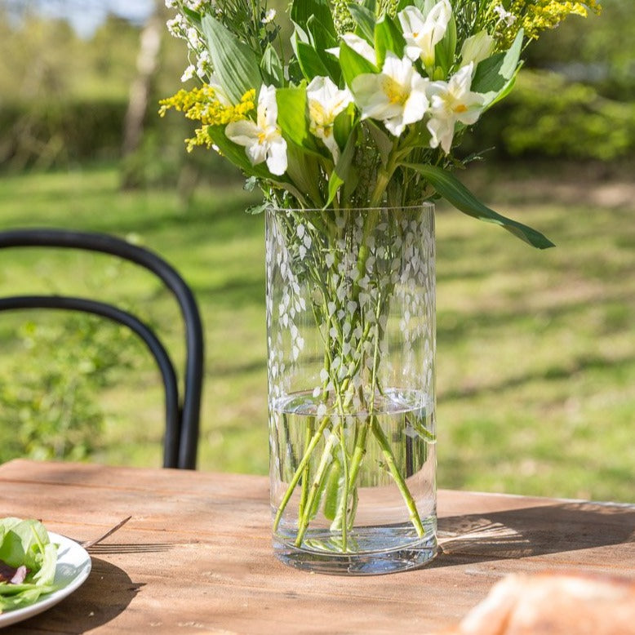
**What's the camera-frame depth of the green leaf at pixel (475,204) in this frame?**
roughly 103.6 centimetres

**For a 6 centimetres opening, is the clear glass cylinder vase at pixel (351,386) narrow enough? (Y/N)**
N

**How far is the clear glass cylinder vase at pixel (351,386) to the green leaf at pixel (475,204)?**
roughly 15.9 centimetres

